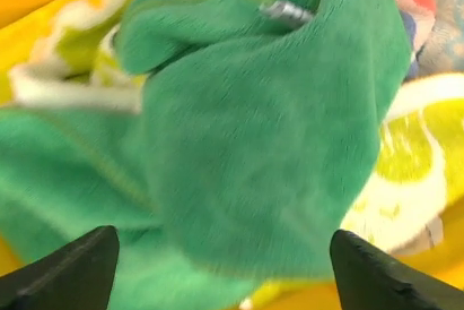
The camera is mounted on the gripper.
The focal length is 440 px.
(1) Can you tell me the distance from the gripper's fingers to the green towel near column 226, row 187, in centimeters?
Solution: 3.3
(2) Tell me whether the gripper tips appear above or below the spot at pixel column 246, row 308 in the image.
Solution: above
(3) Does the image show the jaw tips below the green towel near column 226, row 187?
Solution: yes
